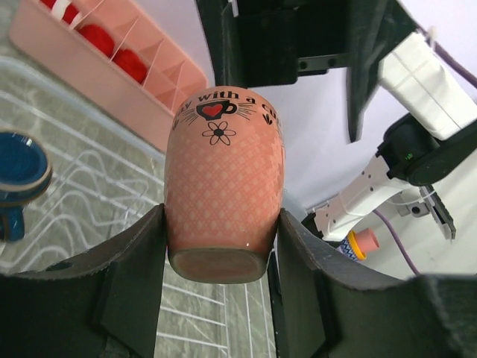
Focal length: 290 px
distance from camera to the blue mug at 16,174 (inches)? 8.6 in.
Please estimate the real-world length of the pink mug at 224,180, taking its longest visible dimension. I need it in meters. 0.099 m.
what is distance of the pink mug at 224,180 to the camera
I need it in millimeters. 124 mm.
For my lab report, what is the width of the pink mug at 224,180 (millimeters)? 56 mm.
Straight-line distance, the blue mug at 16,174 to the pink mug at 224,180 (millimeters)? 186 mm.
